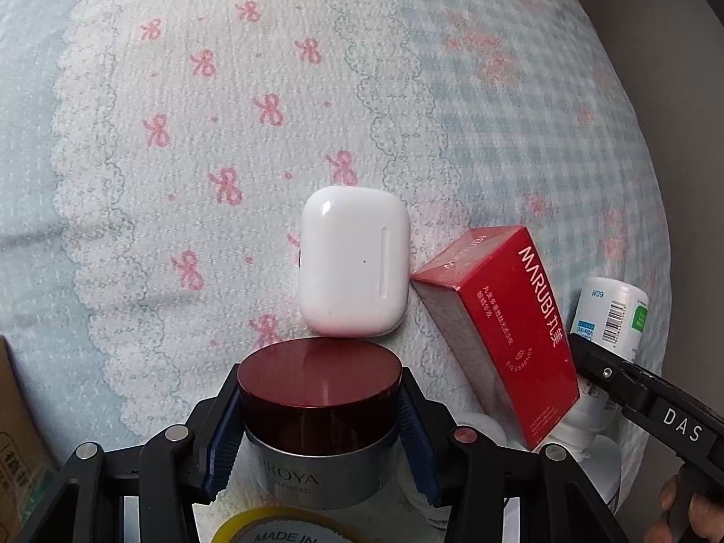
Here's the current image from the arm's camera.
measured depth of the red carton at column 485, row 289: 10 cm
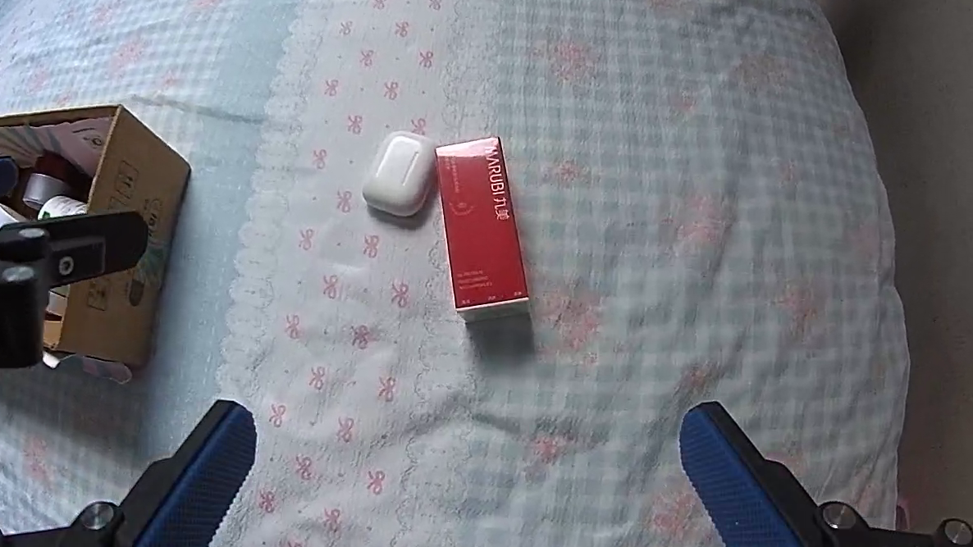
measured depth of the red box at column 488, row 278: 28 cm
